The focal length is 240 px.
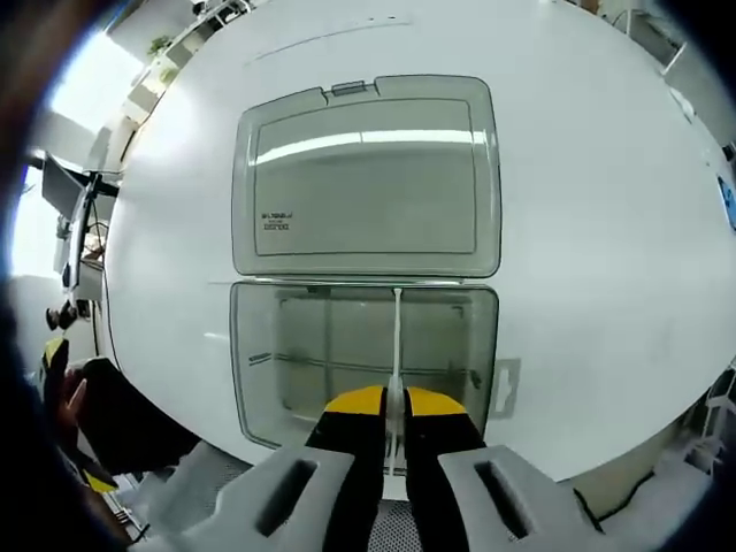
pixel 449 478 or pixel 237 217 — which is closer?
pixel 449 478

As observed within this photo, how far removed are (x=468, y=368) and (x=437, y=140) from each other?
14.8 cm

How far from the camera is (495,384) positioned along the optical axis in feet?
0.38

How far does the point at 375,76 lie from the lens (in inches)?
7.51

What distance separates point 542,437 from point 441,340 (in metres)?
0.13

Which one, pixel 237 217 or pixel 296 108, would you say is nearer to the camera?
pixel 296 108

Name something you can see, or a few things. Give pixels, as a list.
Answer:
- white table [599,208]
- clear grey plastic box [363,354]
- thin clear divider [396,335]

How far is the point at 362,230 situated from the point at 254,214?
0.08 metres

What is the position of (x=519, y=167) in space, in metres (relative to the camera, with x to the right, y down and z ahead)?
(0.110, -0.094, 0.162)

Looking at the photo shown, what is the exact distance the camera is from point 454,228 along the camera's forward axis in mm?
127

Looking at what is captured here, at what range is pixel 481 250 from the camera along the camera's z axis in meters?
0.13

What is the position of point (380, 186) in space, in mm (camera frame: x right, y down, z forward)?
(-4, -53, 129)

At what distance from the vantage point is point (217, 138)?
217mm

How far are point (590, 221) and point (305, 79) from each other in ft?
1.11

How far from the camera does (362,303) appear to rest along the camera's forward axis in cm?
17.0

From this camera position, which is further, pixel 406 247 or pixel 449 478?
pixel 406 247

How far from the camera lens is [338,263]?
141mm

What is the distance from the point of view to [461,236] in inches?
5.00
